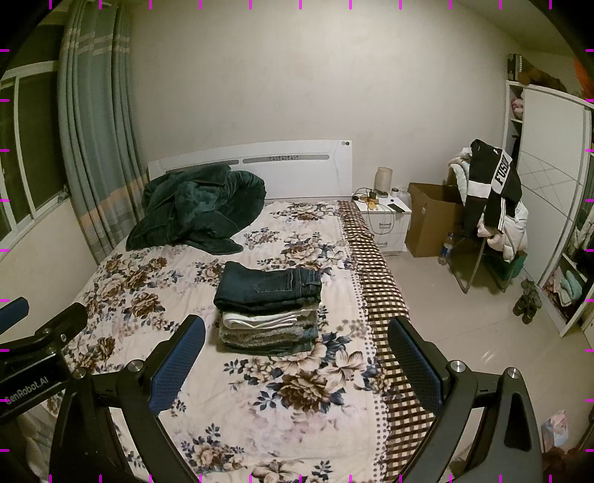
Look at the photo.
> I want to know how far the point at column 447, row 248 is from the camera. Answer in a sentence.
From the viewpoint of this photo, the point at column 447, row 248 is 1.80m away.
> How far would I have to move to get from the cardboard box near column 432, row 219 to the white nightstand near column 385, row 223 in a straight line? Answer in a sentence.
The direct distance between the cardboard box near column 432, row 219 and the white nightstand near column 385, row 223 works out to 0.45m.
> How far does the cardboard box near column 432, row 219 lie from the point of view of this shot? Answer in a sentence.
The cardboard box near column 432, row 219 sits 1.75m from the camera.
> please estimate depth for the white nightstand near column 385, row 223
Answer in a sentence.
From the viewpoint of this photo, the white nightstand near column 385, row 223 is 1.81m away.
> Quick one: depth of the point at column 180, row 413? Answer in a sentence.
The range from the camera to the point at column 180, row 413 is 0.53m.
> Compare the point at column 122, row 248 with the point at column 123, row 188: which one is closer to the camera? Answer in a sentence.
The point at column 122, row 248 and the point at column 123, row 188 differ in depth, and the closer of them is the point at column 122, row 248.
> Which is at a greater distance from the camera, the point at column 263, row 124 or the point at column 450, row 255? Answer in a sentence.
Of the point at column 263, row 124 and the point at column 450, row 255, the one farther from the camera is the point at column 450, row 255.
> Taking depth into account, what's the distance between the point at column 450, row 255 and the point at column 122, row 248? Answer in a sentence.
Between the point at column 450, row 255 and the point at column 122, row 248, the distance is 2.83m.
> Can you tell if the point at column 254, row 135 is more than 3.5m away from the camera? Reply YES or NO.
NO
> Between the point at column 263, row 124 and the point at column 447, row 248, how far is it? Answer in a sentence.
Between the point at column 447, row 248 and the point at column 263, row 124, the distance is 1.96m.
